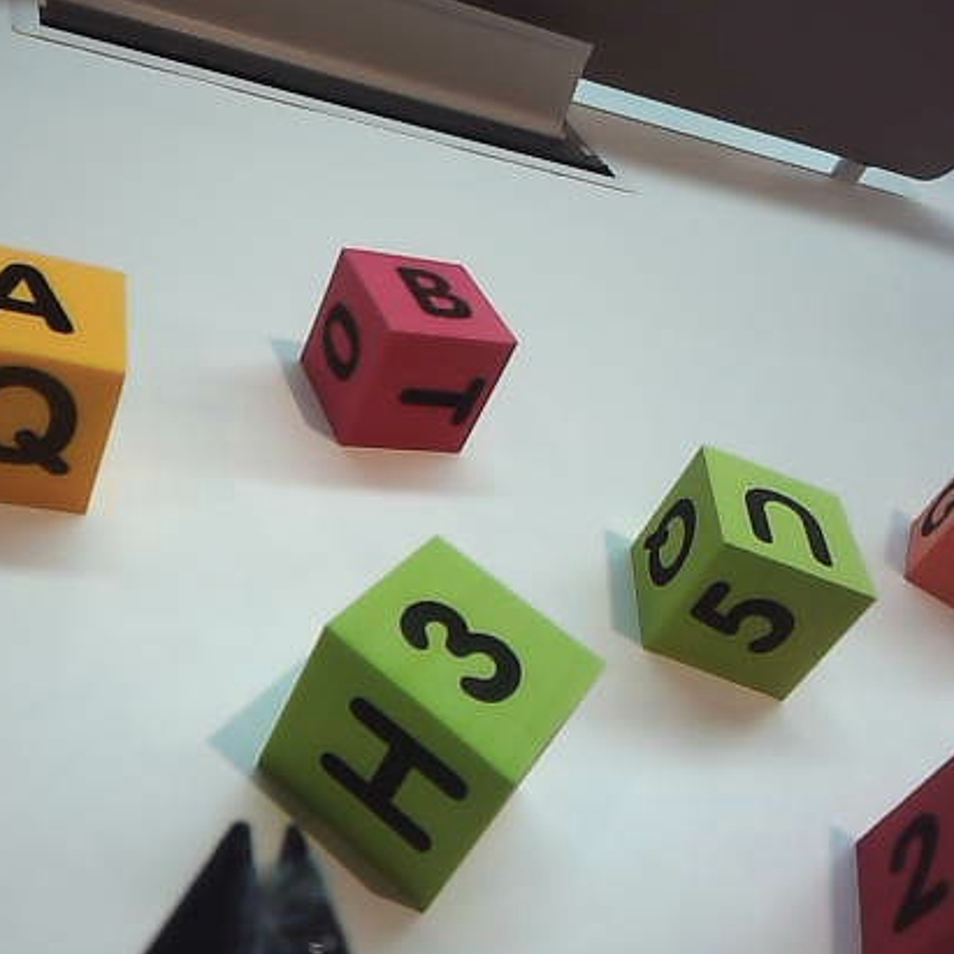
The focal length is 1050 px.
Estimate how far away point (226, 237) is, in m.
0.455
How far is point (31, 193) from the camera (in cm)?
42.6
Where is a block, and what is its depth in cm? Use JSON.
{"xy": [17, 349], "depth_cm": 26.2}
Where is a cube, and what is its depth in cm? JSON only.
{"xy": [750, 569], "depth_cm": 31.5}
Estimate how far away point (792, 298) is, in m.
0.651
